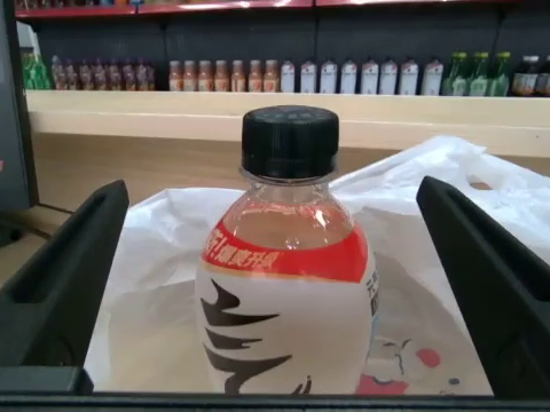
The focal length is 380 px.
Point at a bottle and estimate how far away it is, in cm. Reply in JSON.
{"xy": [287, 309], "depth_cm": 11.0}
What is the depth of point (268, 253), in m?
0.112
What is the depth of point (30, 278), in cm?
8.2
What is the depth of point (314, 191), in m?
0.117
